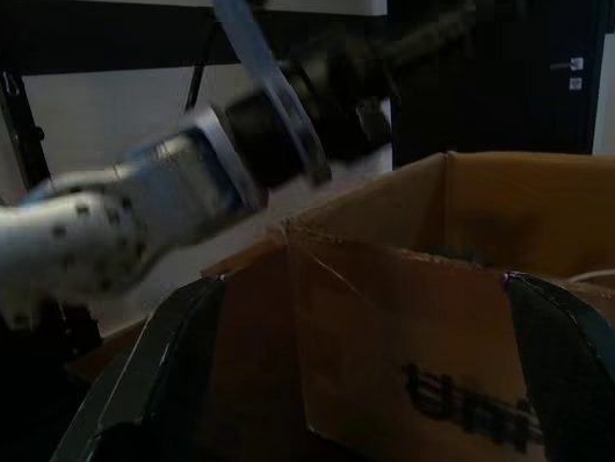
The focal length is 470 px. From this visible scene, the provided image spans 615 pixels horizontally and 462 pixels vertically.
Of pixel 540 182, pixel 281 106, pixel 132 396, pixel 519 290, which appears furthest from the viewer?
pixel 540 182

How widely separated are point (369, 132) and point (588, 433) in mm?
174

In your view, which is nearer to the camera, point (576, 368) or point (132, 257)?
point (576, 368)

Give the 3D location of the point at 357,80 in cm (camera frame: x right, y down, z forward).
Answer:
(2.3, -6.9, 21.2)

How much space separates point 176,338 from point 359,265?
7.79 inches

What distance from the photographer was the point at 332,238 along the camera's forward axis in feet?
0.902

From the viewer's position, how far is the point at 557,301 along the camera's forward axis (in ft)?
0.288

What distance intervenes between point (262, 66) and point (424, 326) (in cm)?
16.2

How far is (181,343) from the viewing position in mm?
82

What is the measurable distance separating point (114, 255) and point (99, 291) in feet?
0.070

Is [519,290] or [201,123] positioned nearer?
[519,290]

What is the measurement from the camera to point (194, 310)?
91 mm

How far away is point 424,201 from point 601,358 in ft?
1.444

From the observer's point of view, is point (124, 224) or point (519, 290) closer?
point (519, 290)

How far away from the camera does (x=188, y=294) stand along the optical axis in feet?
0.317

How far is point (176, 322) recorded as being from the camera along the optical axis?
0.281 ft

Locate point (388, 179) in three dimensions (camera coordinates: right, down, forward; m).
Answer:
(0.076, -0.049, 0.437)

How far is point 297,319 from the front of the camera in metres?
0.331

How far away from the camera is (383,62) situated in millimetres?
215

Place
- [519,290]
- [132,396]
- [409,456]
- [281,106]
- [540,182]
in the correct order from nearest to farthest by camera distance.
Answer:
1. [132,396]
2. [519,290]
3. [281,106]
4. [409,456]
5. [540,182]

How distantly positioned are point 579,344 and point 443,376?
198 mm

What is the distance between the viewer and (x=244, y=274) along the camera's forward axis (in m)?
0.646

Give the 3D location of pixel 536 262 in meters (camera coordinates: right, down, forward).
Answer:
(0.253, 0.035, 0.506)
